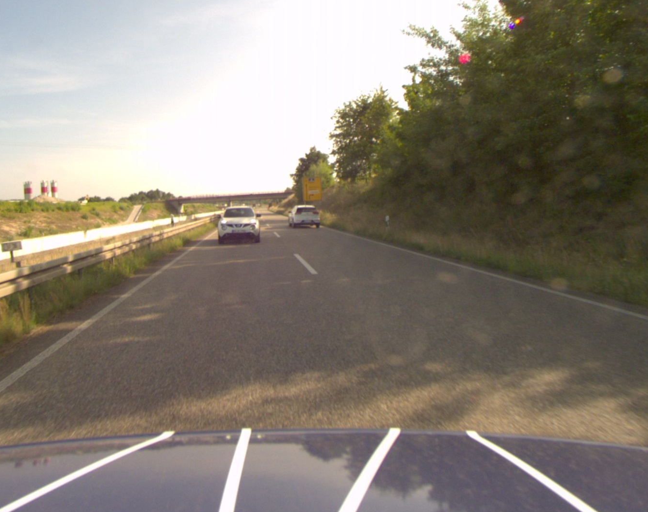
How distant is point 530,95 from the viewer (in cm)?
1581

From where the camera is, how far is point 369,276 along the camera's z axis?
10248 mm

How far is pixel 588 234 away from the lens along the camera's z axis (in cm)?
1344

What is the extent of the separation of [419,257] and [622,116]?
21.1 feet

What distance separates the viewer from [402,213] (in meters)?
28.5

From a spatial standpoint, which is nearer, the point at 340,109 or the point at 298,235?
the point at 298,235

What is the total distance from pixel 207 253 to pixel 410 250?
7032 mm

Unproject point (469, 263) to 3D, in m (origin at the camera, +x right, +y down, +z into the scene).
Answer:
(3.49, 0.15, 11.95)

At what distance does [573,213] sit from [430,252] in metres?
4.60

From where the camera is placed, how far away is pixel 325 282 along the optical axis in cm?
962

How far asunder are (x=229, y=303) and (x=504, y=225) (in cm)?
1279

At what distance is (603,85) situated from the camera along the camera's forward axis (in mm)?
12547

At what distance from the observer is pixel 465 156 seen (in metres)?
17.1

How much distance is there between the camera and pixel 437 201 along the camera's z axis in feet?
81.7

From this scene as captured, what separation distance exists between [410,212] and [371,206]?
8427 mm

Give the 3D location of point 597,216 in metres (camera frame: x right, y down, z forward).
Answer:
(7.44, -1.19, 13.86)

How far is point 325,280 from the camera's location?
31.8ft

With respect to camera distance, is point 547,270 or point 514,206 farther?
point 514,206

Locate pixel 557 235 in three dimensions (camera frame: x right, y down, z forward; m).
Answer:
(6.57, -0.69, 14.22)

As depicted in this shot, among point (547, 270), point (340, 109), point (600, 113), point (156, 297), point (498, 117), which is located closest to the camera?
point (156, 297)

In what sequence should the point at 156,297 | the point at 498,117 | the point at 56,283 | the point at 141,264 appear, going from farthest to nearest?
1. the point at 498,117
2. the point at 141,264
3. the point at 156,297
4. the point at 56,283

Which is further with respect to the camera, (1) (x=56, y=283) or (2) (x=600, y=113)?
(2) (x=600, y=113)

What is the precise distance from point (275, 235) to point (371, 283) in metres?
14.0
